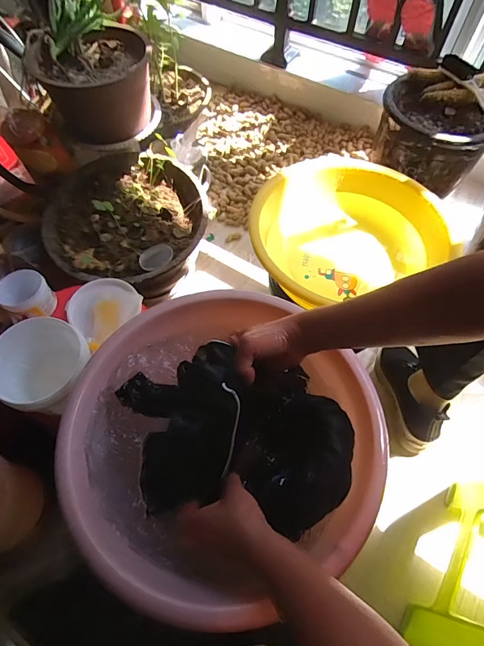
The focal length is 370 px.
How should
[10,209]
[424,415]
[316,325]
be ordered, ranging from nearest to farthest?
[316,325]
[424,415]
[10,209]

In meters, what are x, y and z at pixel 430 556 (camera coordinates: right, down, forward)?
(0.339, 0.420, 0.669)

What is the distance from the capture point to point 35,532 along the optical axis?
2.189 feet

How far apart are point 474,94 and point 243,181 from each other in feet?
1.96

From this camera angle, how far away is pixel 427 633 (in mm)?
565

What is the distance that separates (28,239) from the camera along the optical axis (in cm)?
78.6

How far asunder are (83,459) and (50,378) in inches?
8.02

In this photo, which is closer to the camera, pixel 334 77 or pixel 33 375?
pixel 33 375

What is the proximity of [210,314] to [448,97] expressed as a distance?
2.367ft

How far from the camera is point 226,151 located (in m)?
1.18

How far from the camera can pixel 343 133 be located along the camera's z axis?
1201mm

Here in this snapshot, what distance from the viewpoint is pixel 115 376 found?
19.63 inches

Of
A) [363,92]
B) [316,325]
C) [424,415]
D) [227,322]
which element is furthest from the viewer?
[363,92]

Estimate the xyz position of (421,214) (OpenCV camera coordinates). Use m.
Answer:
(0.329, -0.198, 0.680)

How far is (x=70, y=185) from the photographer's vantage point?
815mm

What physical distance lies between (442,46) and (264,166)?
1.989 feet

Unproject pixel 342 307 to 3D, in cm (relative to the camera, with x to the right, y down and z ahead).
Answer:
(10.5, -1.6, 38.8)

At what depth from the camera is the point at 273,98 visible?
1.30 meters

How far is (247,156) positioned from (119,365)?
35.15 inches

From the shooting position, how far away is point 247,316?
53.0 centimetres

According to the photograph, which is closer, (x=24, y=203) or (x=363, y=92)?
(x=24, y=203)

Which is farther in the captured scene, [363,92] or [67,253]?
[363,92]

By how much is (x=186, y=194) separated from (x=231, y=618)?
2.519 ft
